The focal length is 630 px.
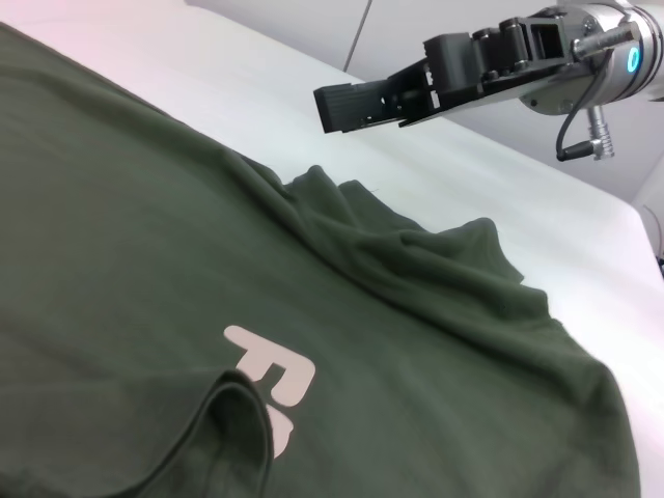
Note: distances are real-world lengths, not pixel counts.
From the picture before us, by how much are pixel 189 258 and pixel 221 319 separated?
49 millimetres

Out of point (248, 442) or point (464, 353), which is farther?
point (464, 353)

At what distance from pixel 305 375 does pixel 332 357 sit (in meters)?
0.022

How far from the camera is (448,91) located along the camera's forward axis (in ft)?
0.920

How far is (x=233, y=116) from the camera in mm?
538

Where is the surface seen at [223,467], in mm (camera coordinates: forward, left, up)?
(232, 37, -78)

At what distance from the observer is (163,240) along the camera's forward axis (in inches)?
13.47

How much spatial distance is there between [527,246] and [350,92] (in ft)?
0.936

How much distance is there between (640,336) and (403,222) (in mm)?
191

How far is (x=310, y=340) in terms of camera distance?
0.312m

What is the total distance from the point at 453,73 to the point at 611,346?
25.5 centimetres

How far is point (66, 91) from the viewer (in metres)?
0.447

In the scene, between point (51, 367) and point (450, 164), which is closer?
point (51, 367)

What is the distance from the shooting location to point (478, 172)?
650 mm

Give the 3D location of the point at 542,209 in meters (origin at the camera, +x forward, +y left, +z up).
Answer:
(0.623, -0.213, 0.044)

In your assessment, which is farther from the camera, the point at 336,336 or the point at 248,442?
the point at 336,336

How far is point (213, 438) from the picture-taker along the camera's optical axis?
0.240 meters

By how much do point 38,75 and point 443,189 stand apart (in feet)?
1.110

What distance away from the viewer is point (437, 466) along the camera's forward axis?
270mm

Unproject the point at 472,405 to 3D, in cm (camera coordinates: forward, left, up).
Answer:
(31.3, -7.3, -7.5)

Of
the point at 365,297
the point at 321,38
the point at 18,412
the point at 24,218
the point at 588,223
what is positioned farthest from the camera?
the point at 321,38

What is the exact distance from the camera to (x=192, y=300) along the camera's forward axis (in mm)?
307

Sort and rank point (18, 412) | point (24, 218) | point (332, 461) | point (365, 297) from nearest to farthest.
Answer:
point (18, 412), point (332, 461), point (24, 218), point (365, 297)
